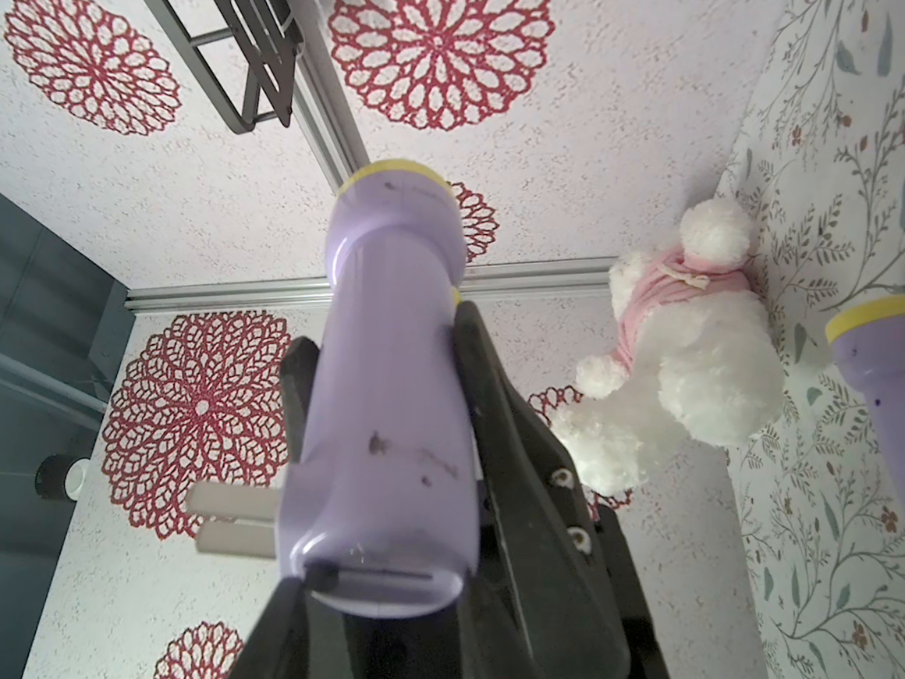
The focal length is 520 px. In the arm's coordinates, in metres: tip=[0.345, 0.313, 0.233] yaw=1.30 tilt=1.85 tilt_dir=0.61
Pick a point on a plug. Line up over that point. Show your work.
Plug: at (381, 574)
Spot straight below the gripper: (395, 612)
Gap right in the image ≈ -0.009 m
Gap up in the image ≈ -0.009 m, ignoring height (the point only appears above the landing spot because of the viewpoint)
Image right, in the arm's axes = (cos(yaw), sin(yaw)) = (cos(1.30), sin(1.30)) = (0.267, 0.964)
Image up, in the arm's axes = (-sin(yaw), cos(yaw)) = (-0.964, 0.267)
Move = gap right × image right + gap up × image up = -0.009 × (0.267, 0.964) + (-0.009) × (-0.964, 0.267) = (0.006, -0.011) m
New position = tip + move = (0.345, 0.313) + (0.006, -0.011) = (0.351, 0.302) m
Length of the move = √(0.006² + (-0.011)²) = 0.013 m
Lined up already (within 0.02 m)? 0.013 < 0.02, so yes
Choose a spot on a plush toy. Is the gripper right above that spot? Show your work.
Plush toy: at (689, 375)
Spot straight below the gripper: (395, 612)
Gap right in the image ≈ 0.310 m
Gap up in the image ≈ -0.063 m, ignoring height (the point only appears above the landing spot because of the viewpoint)
Image right, in the arm's axes = (cos(yaw), sin(yaw)) = (cos(1.30), sin(1.30)) = (0.267, 0.964)
Image up, in the arm's axes = (-sin(yaw), cos(yaw)) = (-0.964, 0.267)
Move = gap right × image right + gap up × image up = 0.310 × (0.267, 0.964) + (-0.063) × (-0.964, 0.267) = (0.144, 0.282) m
New position = tip + move = (0.345, 0.313) + (0.144, 0.282) = (0.489, 0.595) m
Length of the move = √(0.144² + 0.282²) = 0.317 m
Lined up (within 0.02 m)? 0.317 ≥ 0.02, so no
